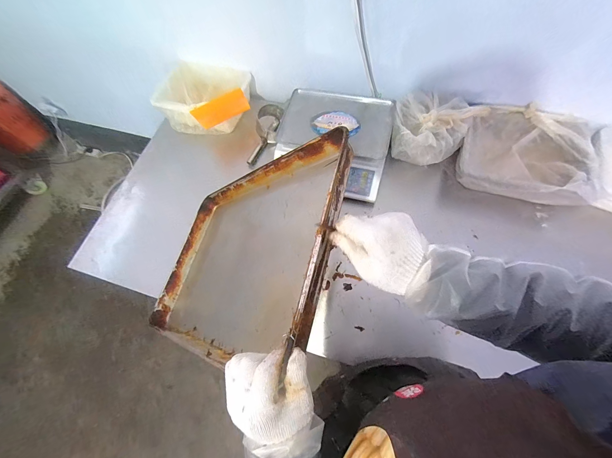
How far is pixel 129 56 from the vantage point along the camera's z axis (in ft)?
5.229

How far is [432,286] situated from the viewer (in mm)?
327

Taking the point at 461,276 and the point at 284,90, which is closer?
the point at 461,276

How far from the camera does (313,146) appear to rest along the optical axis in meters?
0.514

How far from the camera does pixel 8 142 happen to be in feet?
6.035

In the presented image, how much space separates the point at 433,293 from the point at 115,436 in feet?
6.062

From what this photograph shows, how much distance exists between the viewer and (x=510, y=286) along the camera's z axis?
1.039 ft

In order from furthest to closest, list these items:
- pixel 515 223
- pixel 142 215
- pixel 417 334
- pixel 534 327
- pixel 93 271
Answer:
1. pixel 142 215
2. pixel 93 271
3. pixel 515 223
4. pixel 417 334
5. pixel 534 327

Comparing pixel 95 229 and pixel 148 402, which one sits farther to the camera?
pixel 148 402

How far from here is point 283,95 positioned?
1041mm

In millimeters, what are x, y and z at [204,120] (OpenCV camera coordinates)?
(-343, -367, 927)

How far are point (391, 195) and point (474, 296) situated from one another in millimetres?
601

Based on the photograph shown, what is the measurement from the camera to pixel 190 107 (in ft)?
3.149

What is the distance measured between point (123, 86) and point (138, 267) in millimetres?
1376

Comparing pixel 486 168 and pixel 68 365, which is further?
pixel 68 365

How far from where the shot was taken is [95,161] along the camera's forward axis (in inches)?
83.31

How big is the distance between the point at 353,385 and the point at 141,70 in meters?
2.004

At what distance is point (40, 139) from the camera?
1.991 m

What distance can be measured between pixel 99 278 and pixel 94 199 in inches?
56.77

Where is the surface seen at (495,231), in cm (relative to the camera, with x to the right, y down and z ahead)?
(53.7, 0.7, 77.5)

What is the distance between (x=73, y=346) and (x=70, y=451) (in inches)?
20.59

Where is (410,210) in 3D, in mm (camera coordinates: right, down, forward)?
(320, -58, 837)

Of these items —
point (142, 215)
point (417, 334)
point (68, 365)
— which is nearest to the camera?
point (417, 334)
